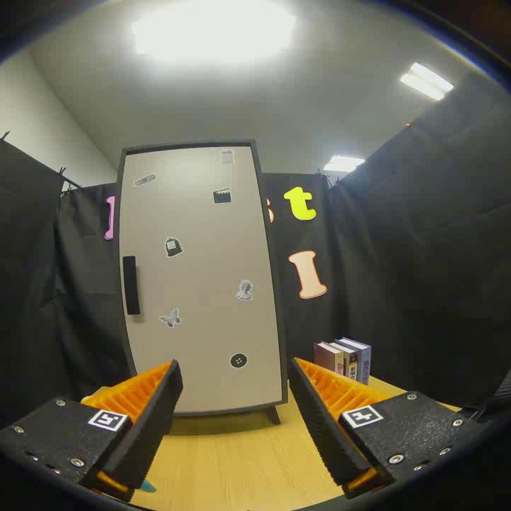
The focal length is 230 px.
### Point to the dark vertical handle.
(130, 285)

